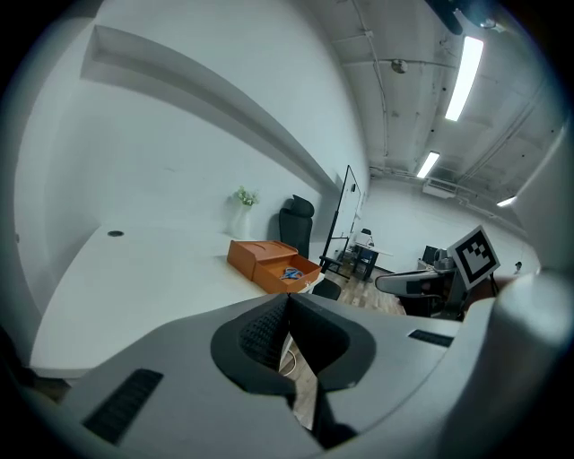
Which is farther away in this picture, the spot at pixel [186, 226] or the box at [270, 263]? The spot at pixel [186, 226].
Which is farther away in this picture, the spot at pixel [385, 182] or the spot at pixel [330, 110]? The spot at pixel [385, 182].
Which is farther away in this picture, the spot at pixel [187, 235] or the spot at pixel [376, 197]? The spot at pixel [376, 197].
Which is farther away in this picture, the spot at pixel [346, 124] or the spot at pixel [396, 161]? The spot at pixel [396, 161].
Estimate the true distance between the spot at pixel [346, 124] and the box at [270, 263]. 2.18 m.
